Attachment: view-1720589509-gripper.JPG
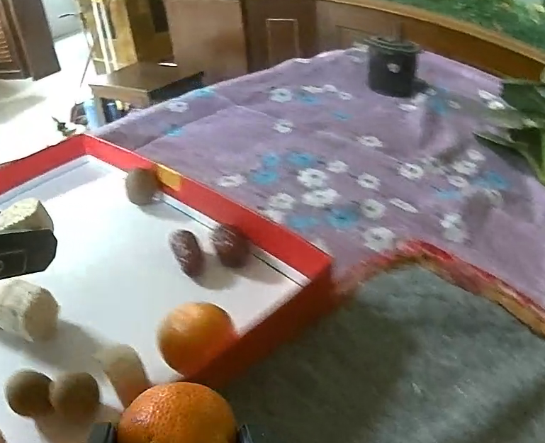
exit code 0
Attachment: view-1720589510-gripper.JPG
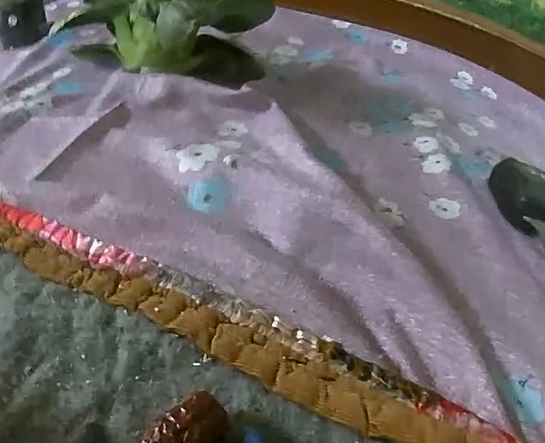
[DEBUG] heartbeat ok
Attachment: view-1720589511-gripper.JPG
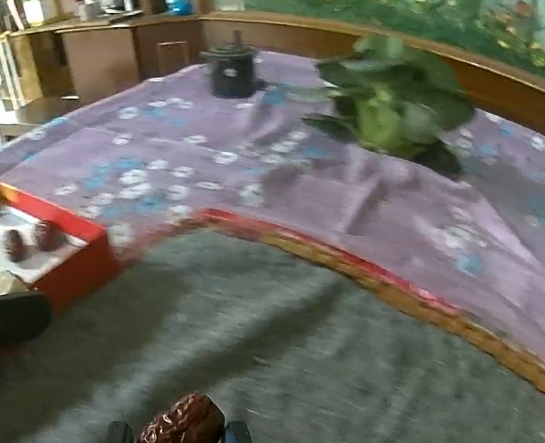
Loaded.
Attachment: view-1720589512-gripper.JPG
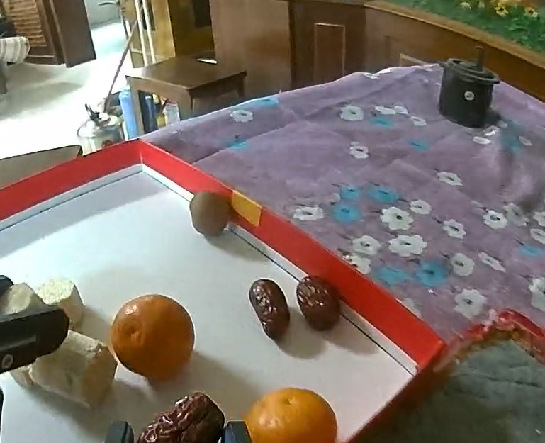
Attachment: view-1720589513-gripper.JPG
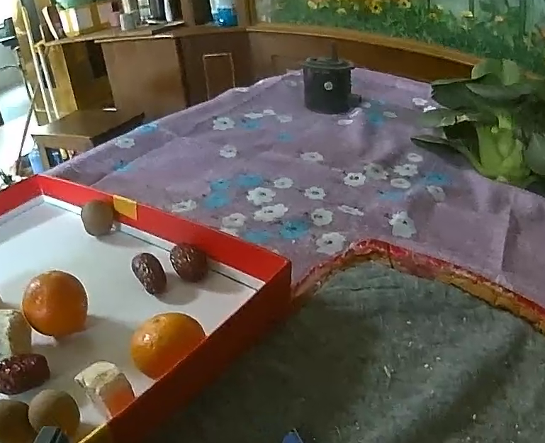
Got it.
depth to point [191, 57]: 58 inches
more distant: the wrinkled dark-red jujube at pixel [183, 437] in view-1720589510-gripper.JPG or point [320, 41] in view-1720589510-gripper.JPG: point [320, 41] in view-1720589510-gripper.JPG
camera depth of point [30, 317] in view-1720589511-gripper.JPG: 5 inches
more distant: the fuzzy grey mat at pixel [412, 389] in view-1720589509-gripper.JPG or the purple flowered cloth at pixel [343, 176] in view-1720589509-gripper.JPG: the purple flowered cloth
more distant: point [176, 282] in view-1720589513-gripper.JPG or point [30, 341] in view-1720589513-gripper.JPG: point [176, 282] in view-1720589513-gripper.JPG
